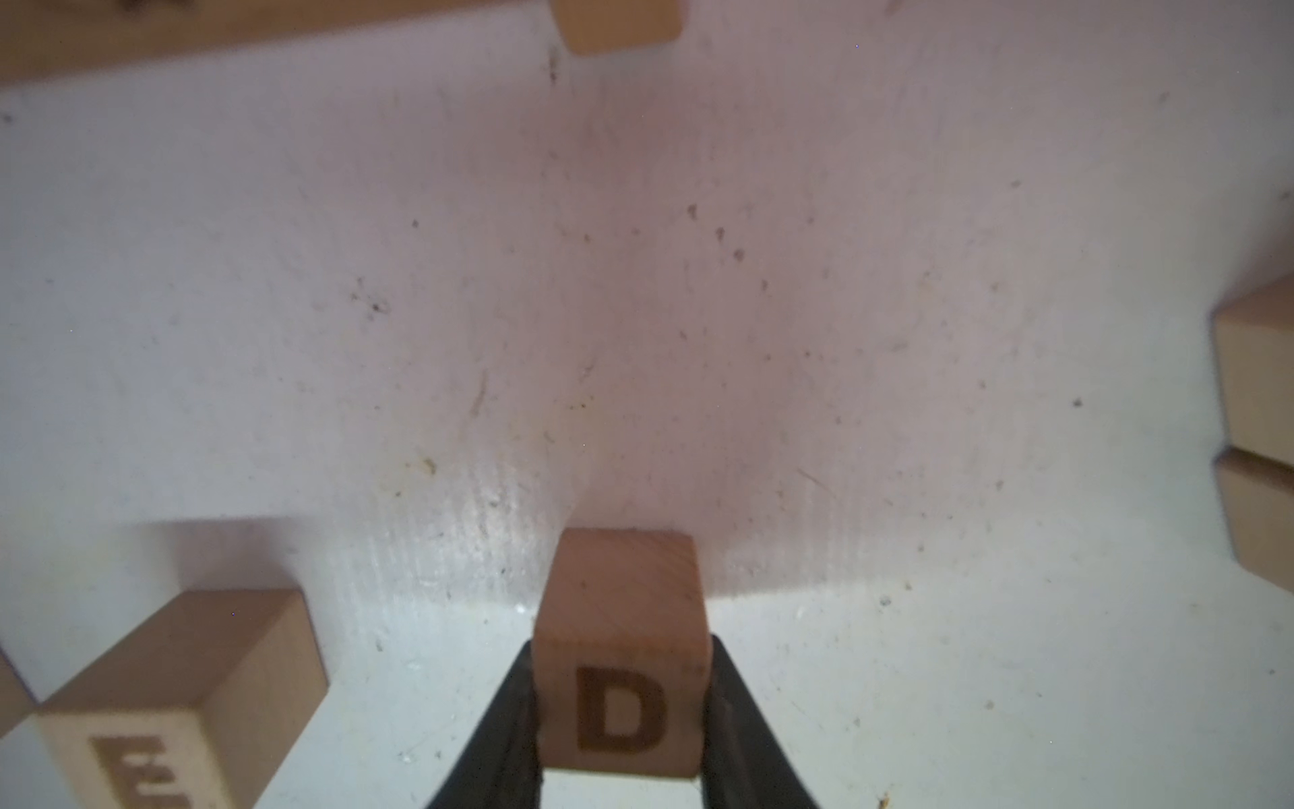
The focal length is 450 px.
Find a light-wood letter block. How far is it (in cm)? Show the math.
Pixel: (600, 26)
Edge pixels: (558, 27), (681, 27)
Span in the image = 681 − 558 = 123 px
Real span ≈ 1.9 cm
Depth = focal length × real span ÷ span in the image = 450 × 1.9 ÷ 123 = 7.0 cm
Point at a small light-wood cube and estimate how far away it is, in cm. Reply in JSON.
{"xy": [172, 729], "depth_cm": 8.2}
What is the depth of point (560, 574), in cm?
8.9
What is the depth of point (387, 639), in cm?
11.3
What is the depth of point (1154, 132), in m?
0.08
